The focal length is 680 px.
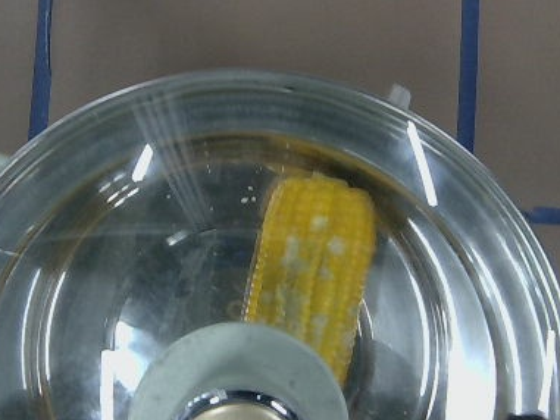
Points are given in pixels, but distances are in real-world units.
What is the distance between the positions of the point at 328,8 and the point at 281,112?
15.4 cm

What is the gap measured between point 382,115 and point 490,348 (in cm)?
10.4

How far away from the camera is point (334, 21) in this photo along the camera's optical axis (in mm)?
383

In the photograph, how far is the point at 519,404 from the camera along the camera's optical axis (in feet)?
0.876

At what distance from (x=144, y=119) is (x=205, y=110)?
22mm

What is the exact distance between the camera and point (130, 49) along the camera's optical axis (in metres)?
0.376

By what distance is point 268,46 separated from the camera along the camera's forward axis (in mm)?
381

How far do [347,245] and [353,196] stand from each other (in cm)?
2.2

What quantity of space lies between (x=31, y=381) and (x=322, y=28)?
0.782 feet

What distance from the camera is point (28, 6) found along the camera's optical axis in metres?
0.372

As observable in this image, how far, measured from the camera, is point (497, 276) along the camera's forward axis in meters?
0.265

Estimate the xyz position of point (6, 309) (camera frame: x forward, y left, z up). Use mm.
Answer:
(264, 107, -39)

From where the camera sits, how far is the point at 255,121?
25.5 cm

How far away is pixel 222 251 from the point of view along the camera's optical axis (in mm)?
347

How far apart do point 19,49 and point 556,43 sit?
30.4 cm

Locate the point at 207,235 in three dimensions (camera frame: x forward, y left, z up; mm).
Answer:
(343, 36, -13)

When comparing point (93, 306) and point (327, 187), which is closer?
point (327, 187)

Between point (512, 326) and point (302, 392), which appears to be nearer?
point (302, 392)

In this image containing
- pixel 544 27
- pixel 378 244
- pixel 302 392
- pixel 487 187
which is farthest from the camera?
pixel 544 27

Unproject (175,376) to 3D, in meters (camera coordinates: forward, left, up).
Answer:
(0.213, 0.033, -0.052)

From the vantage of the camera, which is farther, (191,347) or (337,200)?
(337,200)

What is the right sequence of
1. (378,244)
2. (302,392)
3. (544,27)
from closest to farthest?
(302,392) → (378,244) → (544,27)

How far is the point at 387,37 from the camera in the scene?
38.5 centimetres
